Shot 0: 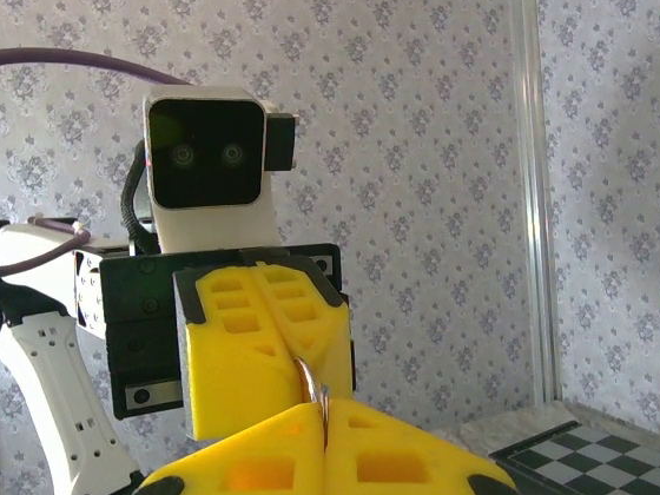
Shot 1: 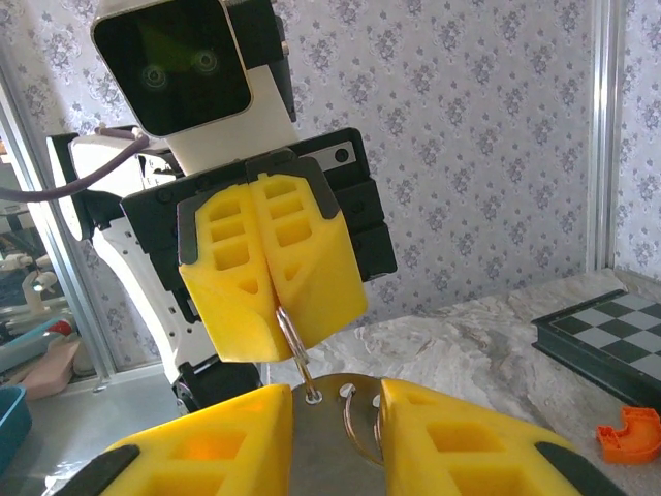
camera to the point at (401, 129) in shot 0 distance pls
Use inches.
33.1

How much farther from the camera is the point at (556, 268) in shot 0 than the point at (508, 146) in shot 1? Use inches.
5.4

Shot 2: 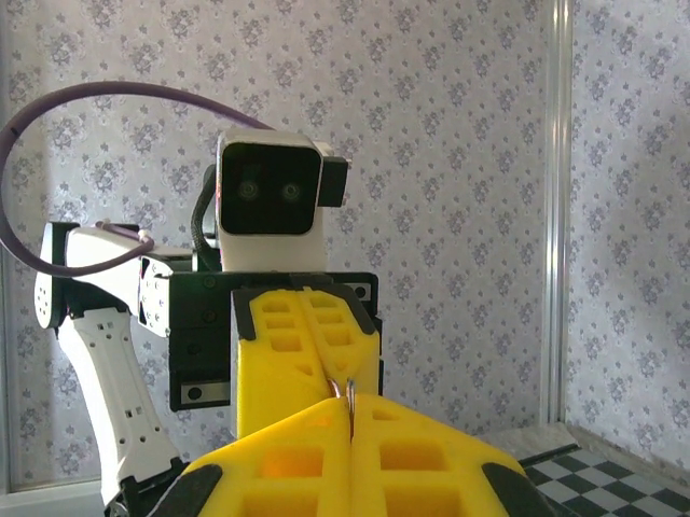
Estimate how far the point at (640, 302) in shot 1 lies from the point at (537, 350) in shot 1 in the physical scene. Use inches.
6.8

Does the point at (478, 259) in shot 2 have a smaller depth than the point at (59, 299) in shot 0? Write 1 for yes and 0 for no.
0

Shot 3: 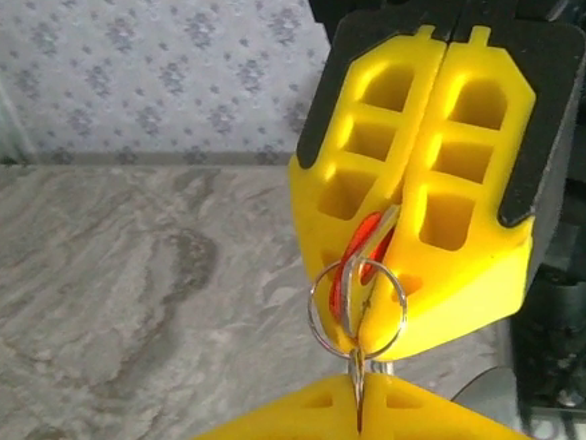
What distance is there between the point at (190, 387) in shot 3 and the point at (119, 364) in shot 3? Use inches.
3.0

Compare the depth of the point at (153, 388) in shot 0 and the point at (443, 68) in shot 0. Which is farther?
point at (443, 68) in shot 0

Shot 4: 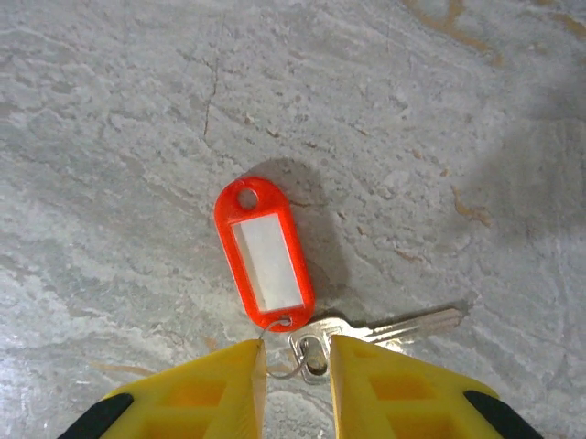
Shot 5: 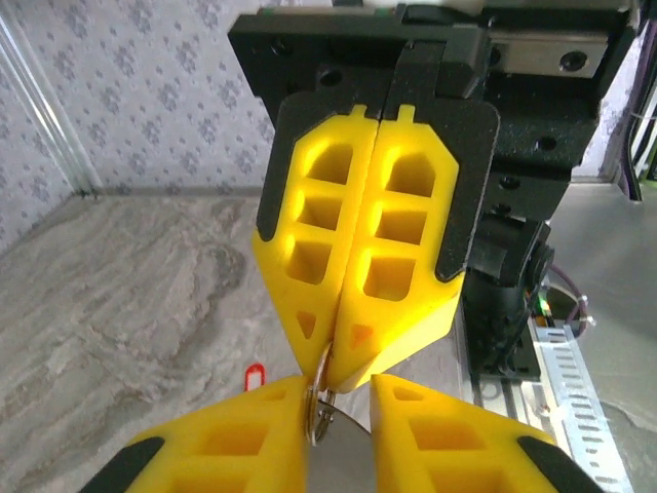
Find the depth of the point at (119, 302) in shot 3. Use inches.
21.6

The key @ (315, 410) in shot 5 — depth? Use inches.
3.4

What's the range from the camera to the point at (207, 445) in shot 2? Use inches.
28.6

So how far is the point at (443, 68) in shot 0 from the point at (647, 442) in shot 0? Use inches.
28.0

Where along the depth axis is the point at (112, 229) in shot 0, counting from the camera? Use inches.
26.9

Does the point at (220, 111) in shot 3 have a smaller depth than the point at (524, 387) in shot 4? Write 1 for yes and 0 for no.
0

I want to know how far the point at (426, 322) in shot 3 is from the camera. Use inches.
3.8

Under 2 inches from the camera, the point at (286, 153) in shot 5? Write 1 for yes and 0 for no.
0

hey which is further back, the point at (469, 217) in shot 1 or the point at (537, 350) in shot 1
point at (469, 217) in shot 1

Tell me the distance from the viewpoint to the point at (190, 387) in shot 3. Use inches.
17.8

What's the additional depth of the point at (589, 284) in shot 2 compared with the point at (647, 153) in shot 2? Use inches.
4.6

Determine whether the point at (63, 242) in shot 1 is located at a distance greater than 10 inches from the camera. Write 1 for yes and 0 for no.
1

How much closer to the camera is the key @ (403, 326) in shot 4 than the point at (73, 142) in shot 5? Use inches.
27.1

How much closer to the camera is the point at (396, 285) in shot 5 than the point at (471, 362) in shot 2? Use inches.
30.8

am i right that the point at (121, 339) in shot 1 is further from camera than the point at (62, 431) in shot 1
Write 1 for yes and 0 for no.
1

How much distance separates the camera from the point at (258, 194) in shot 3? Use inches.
26.2

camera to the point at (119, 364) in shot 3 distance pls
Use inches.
19.0

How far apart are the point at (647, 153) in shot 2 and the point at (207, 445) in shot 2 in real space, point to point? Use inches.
36.6

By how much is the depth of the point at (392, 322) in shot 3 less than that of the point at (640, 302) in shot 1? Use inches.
19.9

